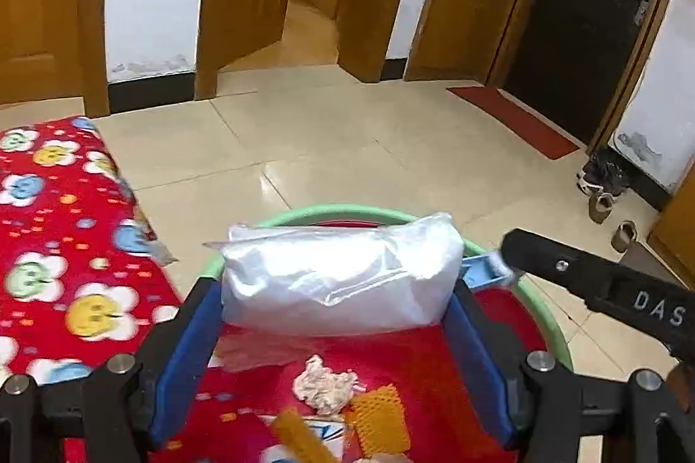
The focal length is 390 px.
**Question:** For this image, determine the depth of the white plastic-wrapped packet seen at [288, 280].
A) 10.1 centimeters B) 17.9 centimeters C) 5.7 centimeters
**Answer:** A)

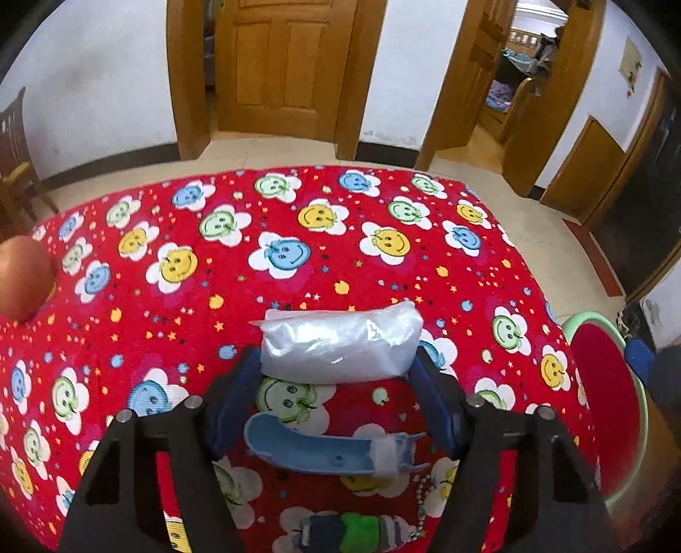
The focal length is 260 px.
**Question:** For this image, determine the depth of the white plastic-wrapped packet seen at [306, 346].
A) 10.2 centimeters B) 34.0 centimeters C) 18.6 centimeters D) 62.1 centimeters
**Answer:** A)

